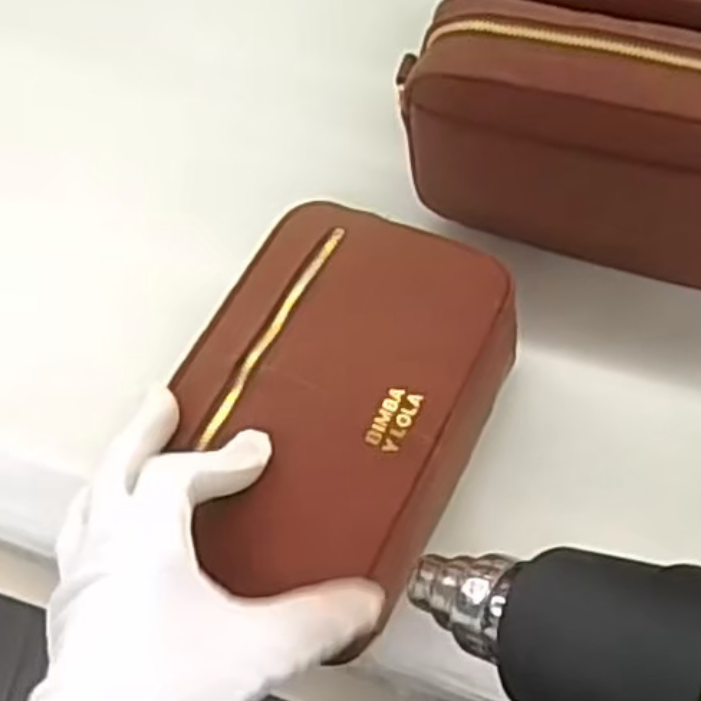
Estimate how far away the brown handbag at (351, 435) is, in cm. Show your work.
Endpoints: (408, 225), (233, 596)
Real span ≈ 17.8 cm
Span in pixels = √((408 - 233)² + (596 - 225)²) = 410 px
Focal length ≈ 940 px
Depth = focal length · real span / span in pixels = 940 · 17.8 / 410 = 40.8 cm
